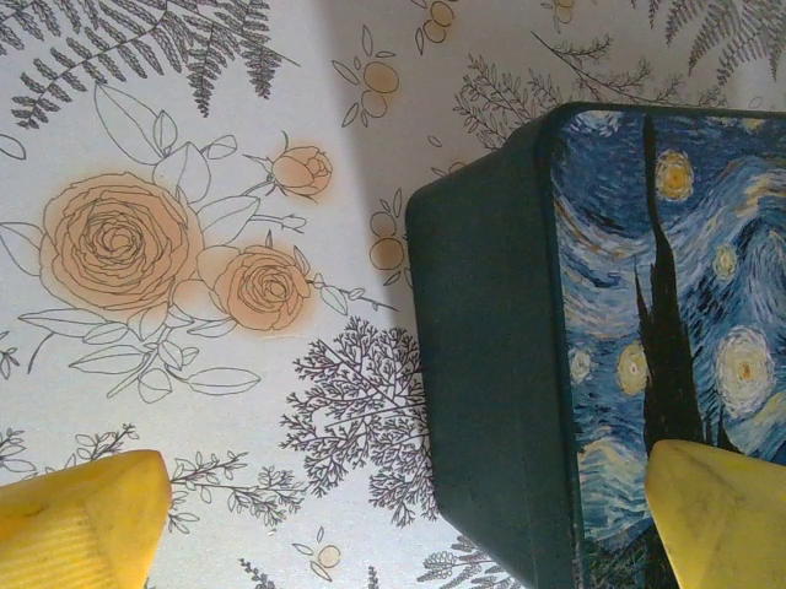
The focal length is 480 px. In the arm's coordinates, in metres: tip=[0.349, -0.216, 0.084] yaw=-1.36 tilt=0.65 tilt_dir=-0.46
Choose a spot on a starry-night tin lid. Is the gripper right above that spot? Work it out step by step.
Starry-night tin lid: pixel (669, 199)
Where the gripper would land: (316, 410)
Error right in the image ≈ 0.065 m
Error up in the image ≈ 0.058 m
Image right, in the arm's axes = (cos(yaw), sin(yaw)) = (cos(-1.36), sin(-1.36)) = (0.209, -0.978)
Image up, in the arm's axes = (-sin(yaw), cos(yaw)) = (0.978, 0.209)
Move = error right · image right + error up · image up = 0.065 · (0.209, -0.978) + 0.058 · (0.978, 0.209) = (0.070, -0.051) m
Target = tip + move = (0.349, -0.216) + (0.070, -0.051) = (0.419, -0.267) m
Distance to move = √(0.070² + (-0.051)²) = 0.087 m
Lined up (within 0.02 m)? 0.087 ≥ 0.02, so no
